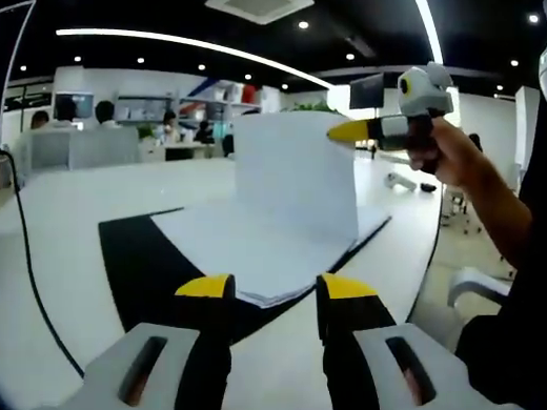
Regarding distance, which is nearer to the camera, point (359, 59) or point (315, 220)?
point (315, 220)

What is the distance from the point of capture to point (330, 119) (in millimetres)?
265

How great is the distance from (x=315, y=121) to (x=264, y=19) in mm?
2961

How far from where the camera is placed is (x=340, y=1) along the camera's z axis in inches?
78.64

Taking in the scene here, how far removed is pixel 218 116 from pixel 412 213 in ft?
17.675

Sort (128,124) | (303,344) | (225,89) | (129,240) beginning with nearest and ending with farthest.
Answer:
1. (303,344)
2. (129,240)
3. (128,124)
4. (225,89)

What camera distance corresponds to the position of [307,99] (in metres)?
5.872

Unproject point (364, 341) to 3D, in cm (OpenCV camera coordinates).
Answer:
(2.8, 4.3, 5.6)

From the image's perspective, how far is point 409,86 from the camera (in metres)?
0.226

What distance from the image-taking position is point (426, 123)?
208 millimetres

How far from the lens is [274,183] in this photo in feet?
1.245

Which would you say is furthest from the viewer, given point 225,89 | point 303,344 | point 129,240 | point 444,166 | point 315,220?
point 225,89

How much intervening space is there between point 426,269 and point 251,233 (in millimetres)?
262

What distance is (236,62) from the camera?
483.6cm

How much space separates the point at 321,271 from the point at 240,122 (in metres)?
0.296

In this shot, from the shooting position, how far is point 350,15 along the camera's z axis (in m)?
2.311

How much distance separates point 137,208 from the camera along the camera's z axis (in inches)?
15.68

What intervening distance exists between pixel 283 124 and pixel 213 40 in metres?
4.434

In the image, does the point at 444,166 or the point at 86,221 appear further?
the point at 86,221

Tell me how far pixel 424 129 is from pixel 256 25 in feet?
13.234

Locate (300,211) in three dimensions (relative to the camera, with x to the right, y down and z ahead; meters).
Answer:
(0.043, 0.011, 0.360)

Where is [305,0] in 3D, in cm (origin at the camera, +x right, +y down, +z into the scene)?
(37.1, -225.6, 167.5)

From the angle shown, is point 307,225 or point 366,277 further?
point 307,225
